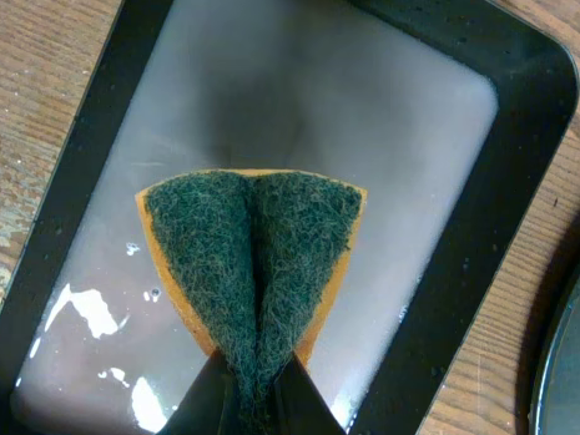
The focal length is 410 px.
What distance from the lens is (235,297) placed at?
0.278ft

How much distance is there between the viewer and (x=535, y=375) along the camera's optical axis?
0.253 m

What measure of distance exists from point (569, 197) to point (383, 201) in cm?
11.2

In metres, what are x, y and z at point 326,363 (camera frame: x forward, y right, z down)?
(0.218, 0.019, 0.078)

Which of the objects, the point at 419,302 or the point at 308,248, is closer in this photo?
the point at 308,248

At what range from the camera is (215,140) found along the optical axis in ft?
0.627

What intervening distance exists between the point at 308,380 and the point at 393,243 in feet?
0.505

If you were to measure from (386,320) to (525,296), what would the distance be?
87mm

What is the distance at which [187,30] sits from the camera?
0.182 meters

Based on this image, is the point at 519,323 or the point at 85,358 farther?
the point at 519,323

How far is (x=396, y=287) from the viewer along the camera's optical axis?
22.1cm

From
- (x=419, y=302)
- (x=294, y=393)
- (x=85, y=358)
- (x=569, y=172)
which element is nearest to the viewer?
(x=294, y=393)

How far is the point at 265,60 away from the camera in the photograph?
192 mm

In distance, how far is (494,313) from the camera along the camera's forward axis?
9.45 inches

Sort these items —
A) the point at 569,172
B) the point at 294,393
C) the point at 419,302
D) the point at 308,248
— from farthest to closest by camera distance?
the point at 569,172 > the point at 419,302 > the point at 308,248 > the point at 294,393

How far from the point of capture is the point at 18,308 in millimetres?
154

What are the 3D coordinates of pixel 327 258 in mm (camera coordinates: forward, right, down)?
(92, 8, 9)

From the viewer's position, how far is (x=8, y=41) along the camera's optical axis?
166mm

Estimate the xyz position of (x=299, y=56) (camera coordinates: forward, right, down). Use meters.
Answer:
(0.195, 0.004, -0.077)

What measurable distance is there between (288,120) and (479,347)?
0.554 feet

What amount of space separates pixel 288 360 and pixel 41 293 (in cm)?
14.4

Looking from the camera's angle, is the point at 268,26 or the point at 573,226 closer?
the point at 268,26

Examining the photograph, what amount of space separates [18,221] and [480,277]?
0.214m
